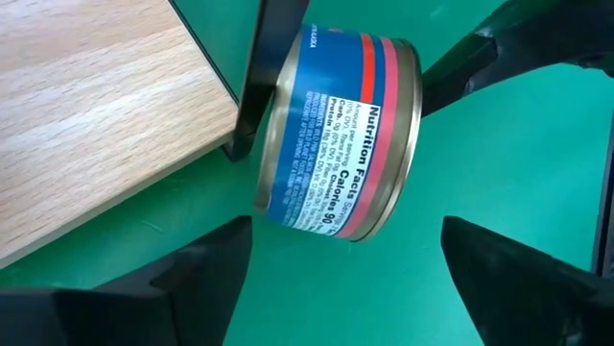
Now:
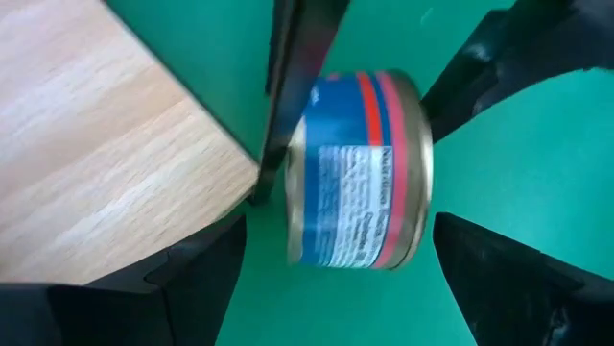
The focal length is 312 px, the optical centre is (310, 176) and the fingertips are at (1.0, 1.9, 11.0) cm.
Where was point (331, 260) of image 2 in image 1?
[299, 216]
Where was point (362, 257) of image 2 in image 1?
[330, 219]
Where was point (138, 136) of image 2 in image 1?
[121, 53]
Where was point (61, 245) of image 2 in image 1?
[14, 147]
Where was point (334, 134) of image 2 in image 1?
[324, 83]
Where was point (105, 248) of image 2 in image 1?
[61, 160]
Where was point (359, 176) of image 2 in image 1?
[342, 129]
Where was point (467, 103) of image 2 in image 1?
[462, 77]
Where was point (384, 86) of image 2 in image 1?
[386, 49]
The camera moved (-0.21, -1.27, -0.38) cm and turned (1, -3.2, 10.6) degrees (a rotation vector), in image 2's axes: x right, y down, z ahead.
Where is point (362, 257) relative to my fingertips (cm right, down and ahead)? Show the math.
Match in image 1: (330, 219)
Lens distortion: small
With the camera's turn undone = (330, 219) rotated by (-1, 3.2, -10.6) degrees = (356, 219)
Shift in y = 219 - 257 = -38 px
Pixels from centre = 219 - 176 = 43 px
Depth = (focal length × move down - pixels from centre × move ahead) / shift = (312 × (-1.27) - 43 × (-0.38)) / (-38) = (-396.24 - (-16.34)) / (-38) = -379.9 / (-38) = 10.0 cm
Right of the camera = (x - centre x) × depth / focal length = (362 - 310) × 10.0 / 312 = 1.7 cm
Down from the camera = (y - centre y) × depth / focal length = (257 - 176) × 10.0 / 312 = 2.6 cm
From the fingertips = (right, down, depth) - fingertips = (1.7, 2.6, 10.0) - (1.0, 1.9, 11.0) = (0.7, 0.7, -1.0) cm
Between the fingers? yes
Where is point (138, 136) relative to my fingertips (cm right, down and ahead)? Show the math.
Match in image 1: (121, 53)
Lens distortion: small
With the camera's turn undone = (121, 53) rotated by (-1, 3.2, -10.6) degrees = (127, 97)
Shift in y = 97 - 136 = -39 px
Pixels from centre = 97 - 176 = -79 px
Depth = (focal length × move down - pixels from centre × move ahead) / shift = (312 × (-1.27) - (-79) × (-0.38)) / (-39) = (-396.24 - 30.02) / (-39) = -426.26 / (-39) = 10.9 cm
Right of the camera = (x - centre x) × depth / focal length = (138 - 310) × 10.9 / 312 = -6.0 cm
Down from the camera = (y - centre y) × depth / focal length = (136 - 176) × 10.9 / 312 = -1.4 cm
From the fingertips = (right, down, depth) - fingertips = (-6.0, -1.4, 10.9) - (1.0, 1.9, 11.0) = (-7.0, -3.3, -0.1) cm
Between the fingers? no
